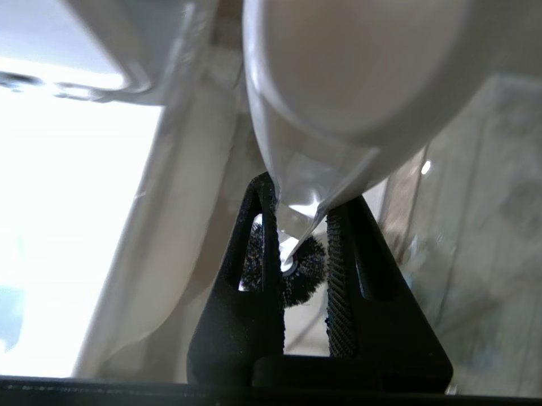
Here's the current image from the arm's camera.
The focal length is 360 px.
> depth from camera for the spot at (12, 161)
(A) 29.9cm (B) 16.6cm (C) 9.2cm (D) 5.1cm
A
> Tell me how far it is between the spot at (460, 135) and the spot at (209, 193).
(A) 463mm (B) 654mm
A
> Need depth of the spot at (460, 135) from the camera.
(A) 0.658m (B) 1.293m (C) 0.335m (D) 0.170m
A
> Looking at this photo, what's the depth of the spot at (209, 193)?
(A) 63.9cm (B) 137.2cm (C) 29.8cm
A
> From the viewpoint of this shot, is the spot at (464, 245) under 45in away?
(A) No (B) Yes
B
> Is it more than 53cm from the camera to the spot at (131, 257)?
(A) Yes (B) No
B
